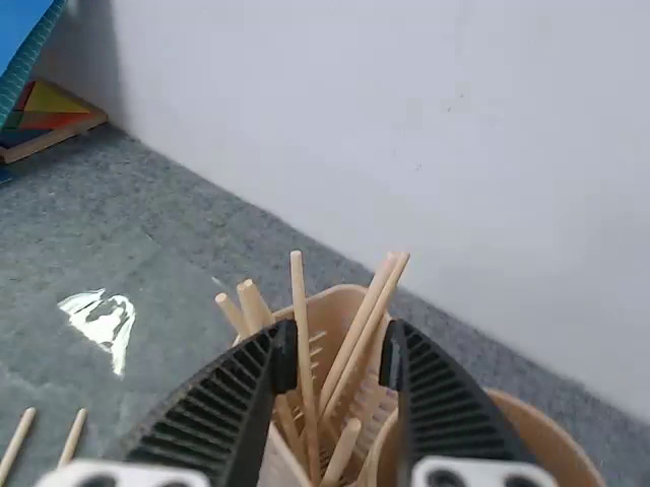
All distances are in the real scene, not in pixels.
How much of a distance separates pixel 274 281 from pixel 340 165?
0.396 feet

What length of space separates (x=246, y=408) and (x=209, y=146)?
0.427 metres

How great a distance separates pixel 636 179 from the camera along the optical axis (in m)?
0.289

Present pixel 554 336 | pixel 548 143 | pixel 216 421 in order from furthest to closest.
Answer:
pixel 554 336 → pixel 548 143 → pixel 216 421

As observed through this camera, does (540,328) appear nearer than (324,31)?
No

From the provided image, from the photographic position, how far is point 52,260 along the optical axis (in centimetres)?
38.9

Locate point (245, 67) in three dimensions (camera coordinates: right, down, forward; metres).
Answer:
(-0.078, -0.154, 0.399)

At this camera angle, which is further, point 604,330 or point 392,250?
point 392,250

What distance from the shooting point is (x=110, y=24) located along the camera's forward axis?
45.4 centimetres

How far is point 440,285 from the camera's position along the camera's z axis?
424 millimetres

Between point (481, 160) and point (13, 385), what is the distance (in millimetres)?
365

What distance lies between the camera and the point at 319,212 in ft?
1.485

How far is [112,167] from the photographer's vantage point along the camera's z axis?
483 millimetres

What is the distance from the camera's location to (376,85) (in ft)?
1.134

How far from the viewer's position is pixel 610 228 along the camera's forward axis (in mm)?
315

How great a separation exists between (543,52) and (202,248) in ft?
1.036

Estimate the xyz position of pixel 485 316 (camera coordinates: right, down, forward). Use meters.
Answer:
(0.137, 0.066, 0.417)

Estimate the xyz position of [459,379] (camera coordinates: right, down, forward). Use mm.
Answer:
(27, 29, 98)

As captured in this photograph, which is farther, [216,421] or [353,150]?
[353,150]

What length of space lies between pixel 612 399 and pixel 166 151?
0.509 m

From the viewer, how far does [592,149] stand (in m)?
0.292

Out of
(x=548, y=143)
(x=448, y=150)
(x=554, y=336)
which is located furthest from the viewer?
(x=554, y=336)
